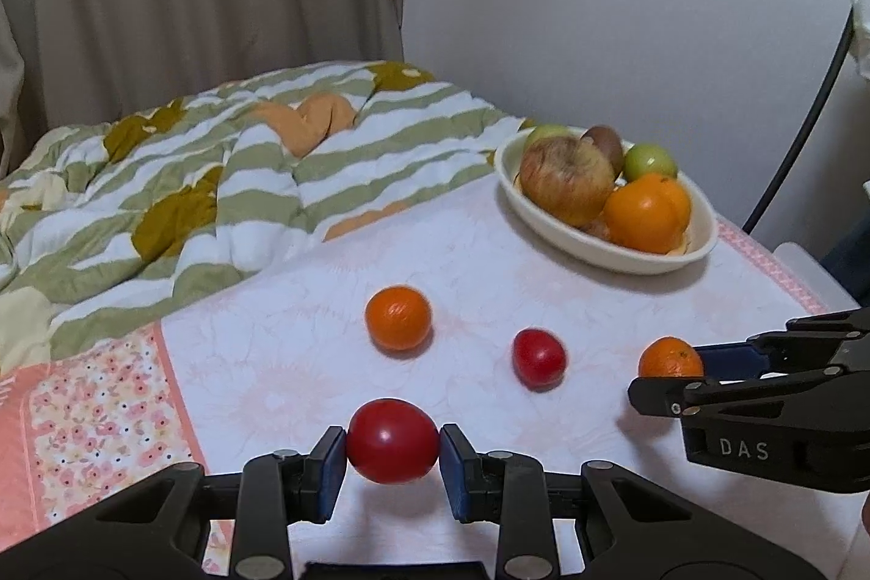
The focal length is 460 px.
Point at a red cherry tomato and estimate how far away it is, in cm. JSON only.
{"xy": [394, 441], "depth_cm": 14.3}
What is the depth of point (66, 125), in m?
0.922
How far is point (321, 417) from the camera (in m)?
0.236
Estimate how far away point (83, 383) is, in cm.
24.2
